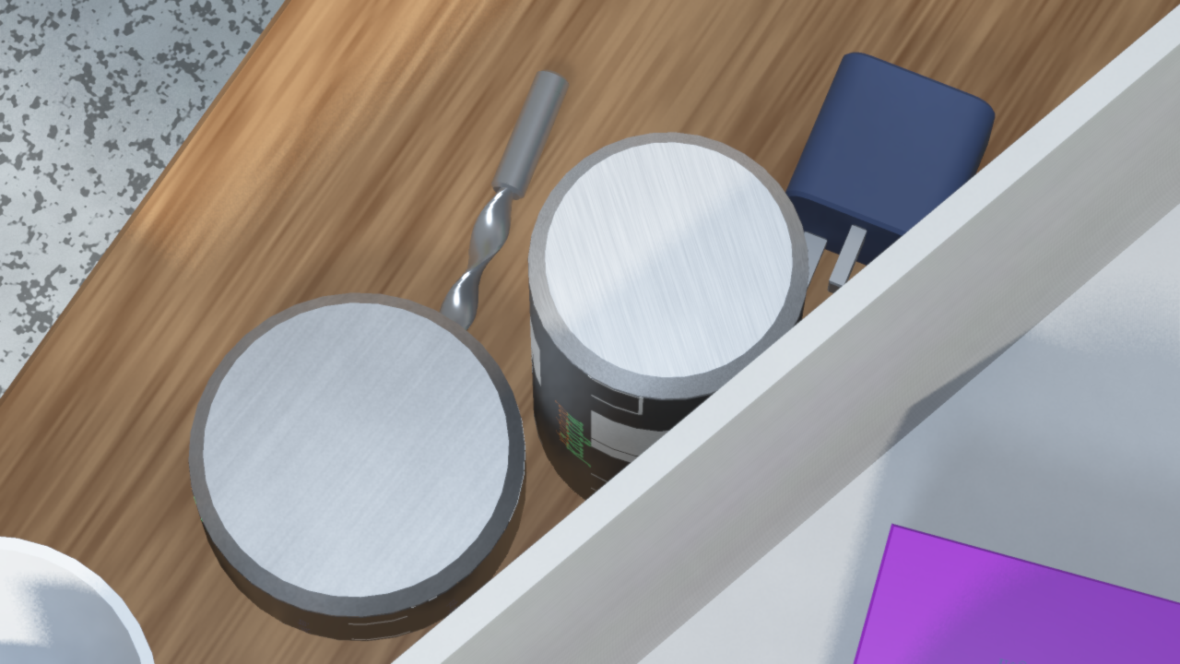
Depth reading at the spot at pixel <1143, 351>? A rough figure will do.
roughly 1136 mm
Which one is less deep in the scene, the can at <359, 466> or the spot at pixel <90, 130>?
the can at <359, 466>
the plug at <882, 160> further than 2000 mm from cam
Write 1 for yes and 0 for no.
0
